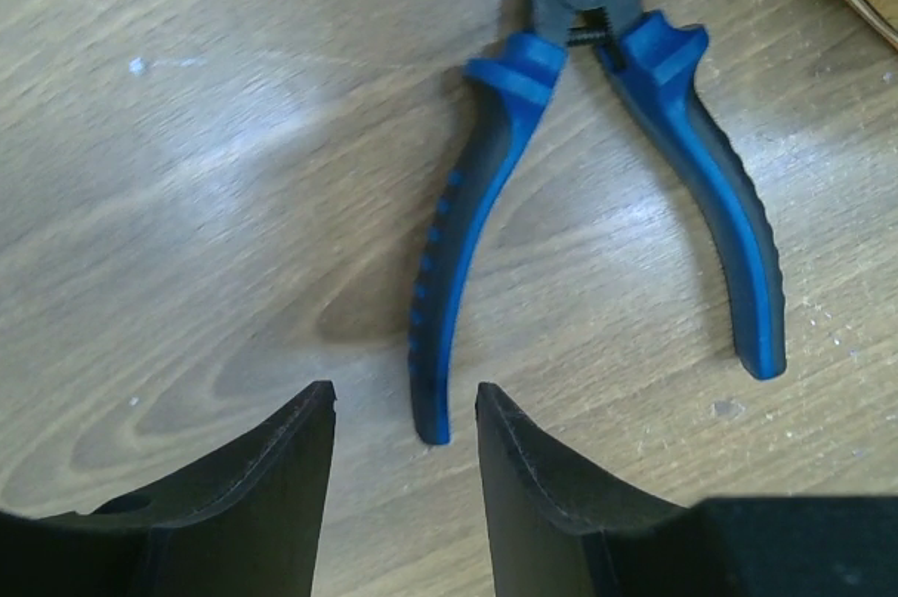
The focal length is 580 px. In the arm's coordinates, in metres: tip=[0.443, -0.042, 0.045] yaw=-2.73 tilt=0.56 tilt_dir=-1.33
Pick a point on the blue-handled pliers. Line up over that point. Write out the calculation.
Blue-handled pliers: at (588, 0)
Going straight down, the gripper lands at: (398, 359)
Error right in the image ≈ 0.043 m
Error up in the image ≈ 0.093 m
Image right, in the arm's axes = (cos(yaw), sin(yaw)) = (cos(-2.73), sin(-2.73)) = (-0.916, -0.400)
Image up, in the arm's axes = (-sin(yaw), cos(yaw)) = (0.400, -0.916)
Move = error right · image right + error up · image up = 0.043 · (-0.916, -0.400) + 0.093 · (0.400, -0.916) = (-0.002, -0.102) m
Goal = tip + move = (0.443, -0.042) + (-0.002, -0.102) = (0.441, -0.144) m
Distance to move = √((-0.002)² + (-0.102)²) = 0.102 m
Lined up to begin with (within 0.02 m)? 0.102 ≥ 0.02, so no
